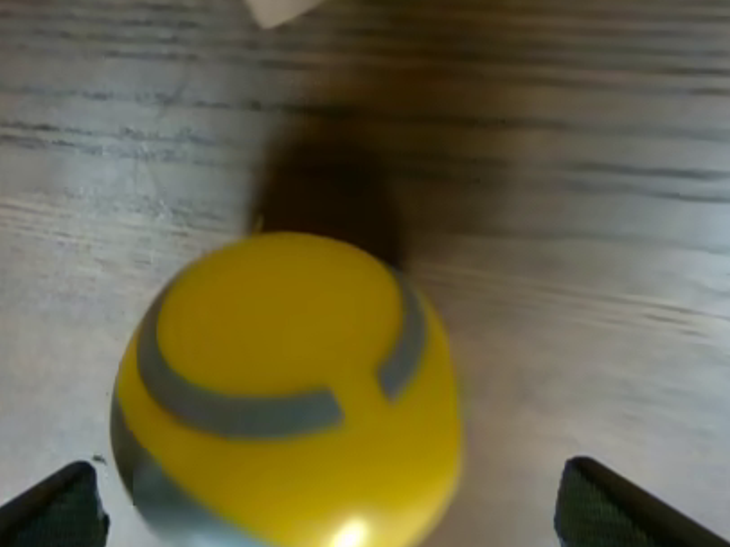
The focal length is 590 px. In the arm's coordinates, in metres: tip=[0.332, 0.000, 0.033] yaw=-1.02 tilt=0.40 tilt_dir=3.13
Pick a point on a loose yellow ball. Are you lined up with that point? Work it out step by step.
Loose yellow ball: pixel (290, 400)
Going straight down, the gripper lands at: (375, 312)
Error right in the image ≈ -0.005 m
Error up in the image ≈ 0.029 m, ignoring height (the point only appears below the landing spot because of the viewpoint)
Image right, in the arm's axes = (cos(yaw), sin(yaw)) = (cos(-1.02), sin(-1.02)) = (0.523, -0.852)
Image up, in the arm's axes = (-sin(yaw), cos(yaw)) = (0.852, 0.523)
Move = error right × image right + error up × image up = -0.005 × (0.523, -0.852) + 0.029 × (0.852, 0.523) = (0.022, 0.019) m
New position = tip + move = (0.332, 0.000) + (0.022, 0.019) = (0.354, 0.019) m
Distance to move = √(0.022² + 0.019²) = 0.029 m
Lined up (within 0.02 m)? 0.029 ≥ 0.02, so no
